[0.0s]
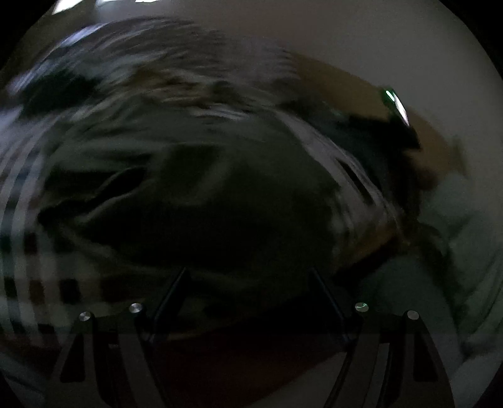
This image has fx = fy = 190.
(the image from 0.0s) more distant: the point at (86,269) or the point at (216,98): the point at (216,98)
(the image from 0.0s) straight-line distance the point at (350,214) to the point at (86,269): 17.5 inches
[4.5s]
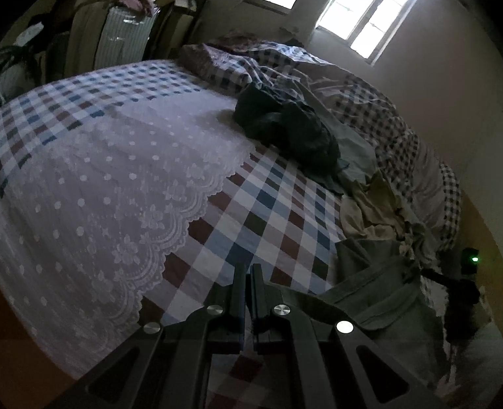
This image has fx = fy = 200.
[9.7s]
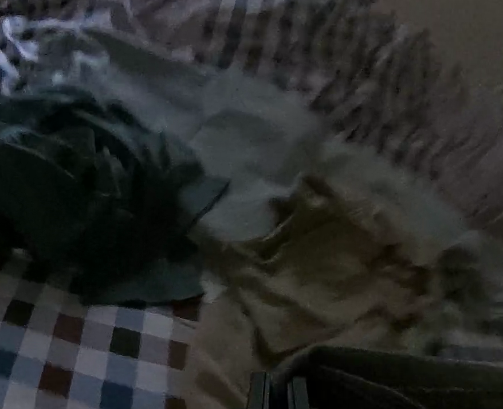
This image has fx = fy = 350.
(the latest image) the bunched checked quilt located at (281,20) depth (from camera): 24.6 inches
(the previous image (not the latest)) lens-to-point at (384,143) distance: 30.1 inches
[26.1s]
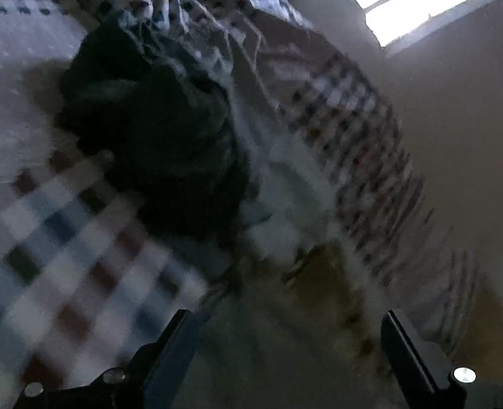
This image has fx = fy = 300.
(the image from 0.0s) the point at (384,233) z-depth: 18.2 inches
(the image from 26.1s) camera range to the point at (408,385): 2.8 inches
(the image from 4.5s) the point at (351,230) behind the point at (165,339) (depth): 11.2 inches
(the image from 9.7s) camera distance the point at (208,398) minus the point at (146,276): -2.8 inches
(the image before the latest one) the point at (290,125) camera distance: 18.4 inches
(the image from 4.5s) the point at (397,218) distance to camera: 18.3 inches
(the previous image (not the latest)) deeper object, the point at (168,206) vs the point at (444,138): the point at (444,138)
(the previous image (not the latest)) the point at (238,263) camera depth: 12.6 inches
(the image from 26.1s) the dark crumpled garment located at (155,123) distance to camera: 10.6 inches
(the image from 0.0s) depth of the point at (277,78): 28.5 inches
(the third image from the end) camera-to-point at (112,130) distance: 8.8 inches
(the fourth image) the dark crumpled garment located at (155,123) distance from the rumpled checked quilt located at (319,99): 20.3 inches
